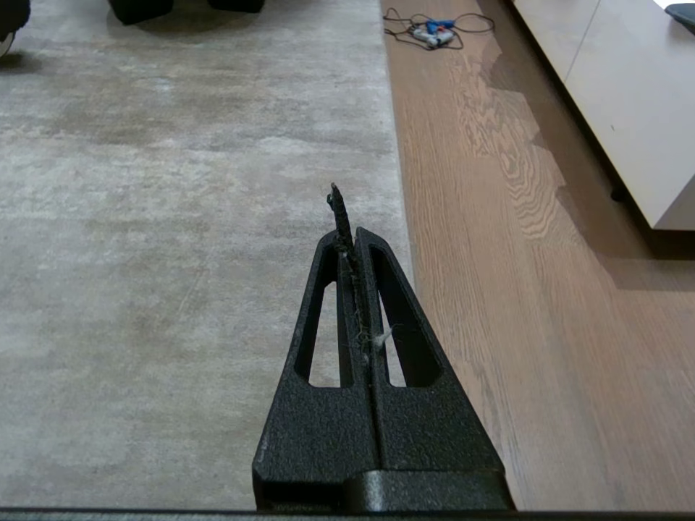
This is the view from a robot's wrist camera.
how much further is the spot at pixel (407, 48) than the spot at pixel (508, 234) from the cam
Estimated 59.0 cm.

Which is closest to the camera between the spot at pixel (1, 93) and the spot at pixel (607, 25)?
Should be the spot at pixel (607, 25).

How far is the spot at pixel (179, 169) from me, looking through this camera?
The spot at pixel (179, 169) sits about 118.8 cm away.

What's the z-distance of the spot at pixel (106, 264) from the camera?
About 97.1 cm from the camera.

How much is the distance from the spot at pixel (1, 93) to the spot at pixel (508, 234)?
Approximately 154.0 cm.

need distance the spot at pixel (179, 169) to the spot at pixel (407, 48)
About 97.4 cm apart.

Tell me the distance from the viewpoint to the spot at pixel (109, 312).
The spot at pixel (109, 312) sits about 89.6 cm away.

